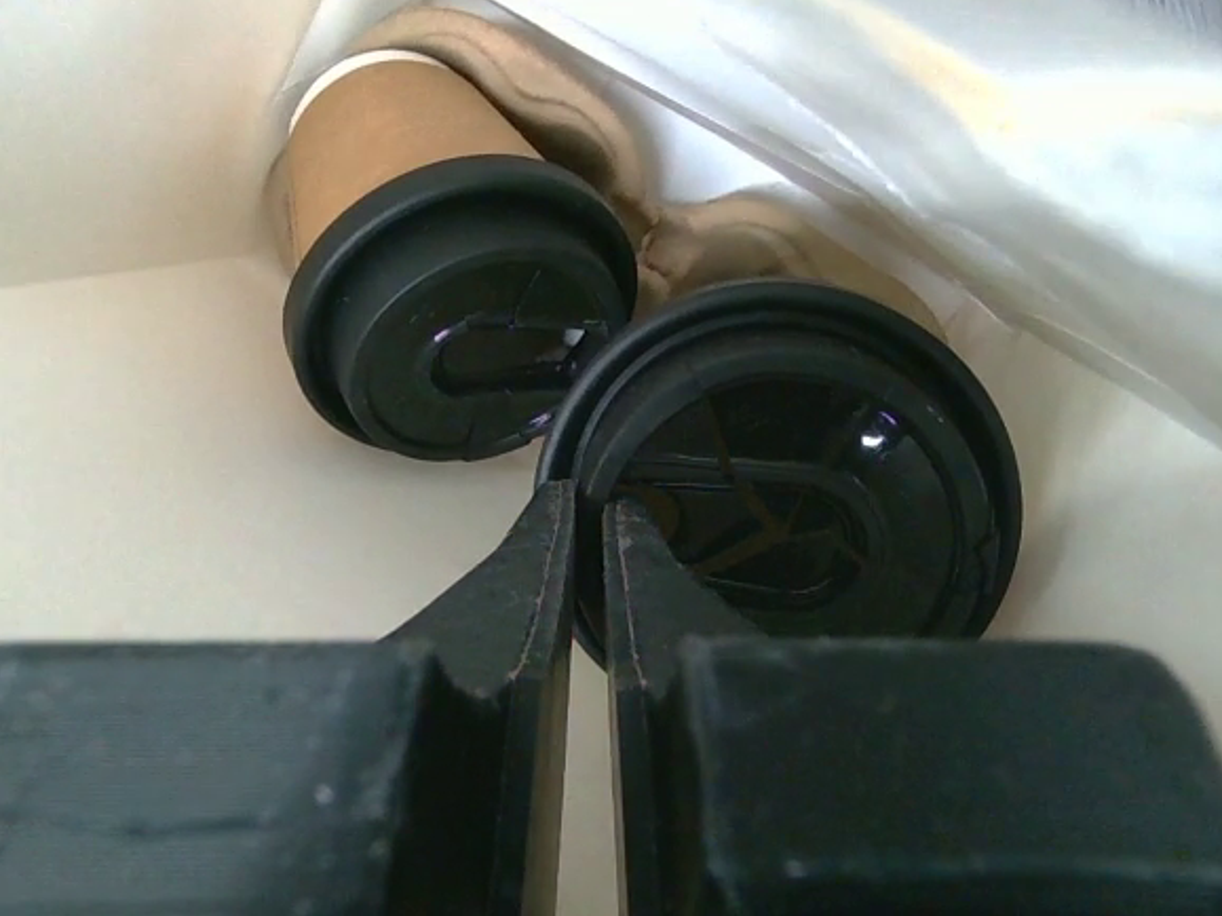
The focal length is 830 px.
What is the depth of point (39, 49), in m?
0.164
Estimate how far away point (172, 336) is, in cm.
19.9
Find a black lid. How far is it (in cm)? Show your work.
Position in the image: (452, 304)
Opposite edges: (354, 436), (558, 166)
Span in the image = √((558 − 354)² + (436 − 166)²) = 338 px
True span ≈ 8.3 cm
Distance from the camera = focal length × true span / span in the image = 830 × 8.3 / 338 = 20.4 cm
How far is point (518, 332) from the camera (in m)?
0.205
